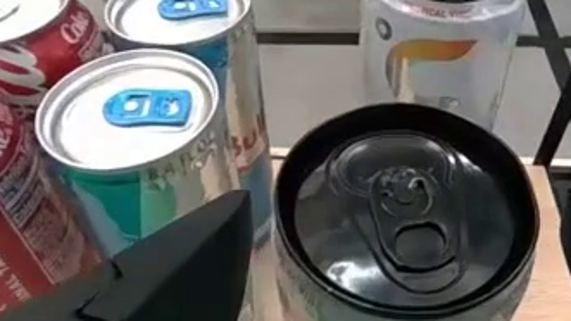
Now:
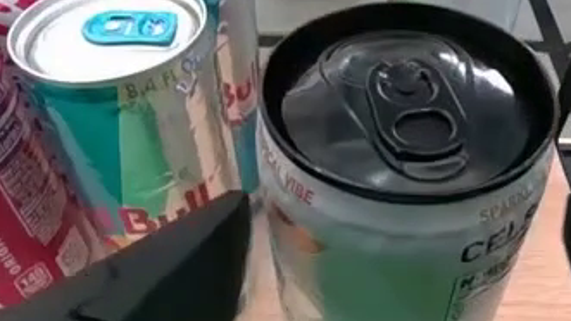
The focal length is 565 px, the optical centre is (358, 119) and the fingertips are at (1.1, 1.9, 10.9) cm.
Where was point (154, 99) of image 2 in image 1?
[172, 178]
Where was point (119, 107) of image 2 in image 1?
[141, 188]
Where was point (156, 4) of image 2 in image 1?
[170, 80]
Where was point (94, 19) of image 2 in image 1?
[113, 99]
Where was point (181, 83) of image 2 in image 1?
[196, 160]
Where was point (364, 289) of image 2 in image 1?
out of view
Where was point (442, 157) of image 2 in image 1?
[437, 269]
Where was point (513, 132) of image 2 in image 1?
[500, 238]
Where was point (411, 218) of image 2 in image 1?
out of view
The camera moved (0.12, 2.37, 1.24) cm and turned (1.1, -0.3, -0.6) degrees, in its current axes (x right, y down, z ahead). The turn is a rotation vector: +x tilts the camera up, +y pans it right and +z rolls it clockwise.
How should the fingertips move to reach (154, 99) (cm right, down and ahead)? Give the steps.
Match in image 1: (172, 178)
Lens distortion: small
Without the rotation = (172, 178) rotated by (-1.1, 0.3, 0.6) degrees = (174, 187)
Disparity in y = 187 − 99 = 88 px
Pixels from centre = 187 − 119 = 68 px
Depth = (focal length × move down − pixels from centre × move ahead) / disparity = (565 × 2.37 − 68 × 1.24) / 88 = (1339.05 − 84.32) / 88 = 1254.73 / 88 = 14.3 cm
Right of the camera = (x − centre x) × depth / focal length = (154 − 358) × 14.3 / 565 = -5.2 cm
Down from the camera = (y − centre y) × depth / focal length = (99 − 119) × 14.3 / 565 = -0.5 cm
From the fingertips = (right, down, depth) − fingertips = (-5.2, -0.5, 14.3) − (1.1, 1.9, 10.9) = (-6.3, -2.4, 3.4) cm
Would closing now pinch that exact spot? no
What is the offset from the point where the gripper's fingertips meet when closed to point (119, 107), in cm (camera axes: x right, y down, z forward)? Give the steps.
Match in image 1: (141, 188)
Lens distortion: small
Without the rotation = (141, 188) rotated by (-1.1, 0.3, 0.6) degrees = (143, 197)
Disparity in y = 197 − 107 = 90 px
Pixels from centre = 197 − 119 = 78 px
Depth = (focal length × move down − pixels from centre × move ahead) / disparity = (565 × 2.37 − 78 × 1.24) / 90 = (1339.05 − 96.72) / 90 = 1242.33 / 90 = 13.8 cm
Right of the camera = (x − centre x) × depth / focal length = (119 − 358) × 13.8 / 565 = -5.8 cm
Down from the camera = (y − centre y) × depth / focal length = (107 − 119) × 13.8 / 565 = -0.3 cm
From the fingertips = (right, down, depth) − fingertips = (-5.8, -0.3, 13.8) − (1.1, 1.9, 10.9) = (-6.9, -2.2, 2.9) cm
Would closing now pinch that exact spot? no
